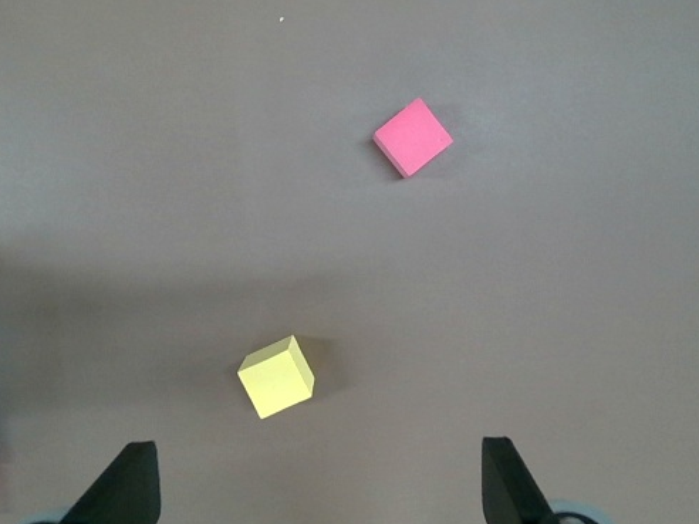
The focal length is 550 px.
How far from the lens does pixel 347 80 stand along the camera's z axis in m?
0.615

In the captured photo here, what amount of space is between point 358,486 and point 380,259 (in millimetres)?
283

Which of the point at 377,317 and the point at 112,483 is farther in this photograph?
the point at 377,317

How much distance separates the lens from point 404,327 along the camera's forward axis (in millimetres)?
652

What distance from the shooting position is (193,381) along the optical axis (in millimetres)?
665

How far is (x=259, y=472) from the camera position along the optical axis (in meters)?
0.679

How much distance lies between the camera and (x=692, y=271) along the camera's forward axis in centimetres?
63.5

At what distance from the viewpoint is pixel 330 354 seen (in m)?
0.658

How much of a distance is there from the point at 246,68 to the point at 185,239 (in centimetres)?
20.7

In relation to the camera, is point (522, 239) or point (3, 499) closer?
point (522, 239)

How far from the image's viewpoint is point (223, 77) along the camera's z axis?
617 mm

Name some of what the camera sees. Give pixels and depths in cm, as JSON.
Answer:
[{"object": "loose yellow block", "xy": [277, 377], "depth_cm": 60.2}]

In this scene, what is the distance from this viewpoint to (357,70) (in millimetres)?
613

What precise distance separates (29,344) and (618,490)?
2.427ft

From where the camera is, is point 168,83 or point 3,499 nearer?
point 168,83

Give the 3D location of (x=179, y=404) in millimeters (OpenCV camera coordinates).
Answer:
(-205, 171, 670)

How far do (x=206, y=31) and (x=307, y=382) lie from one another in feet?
1.339

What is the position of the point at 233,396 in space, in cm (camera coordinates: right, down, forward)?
(-13.9, 16.2, 66.7)
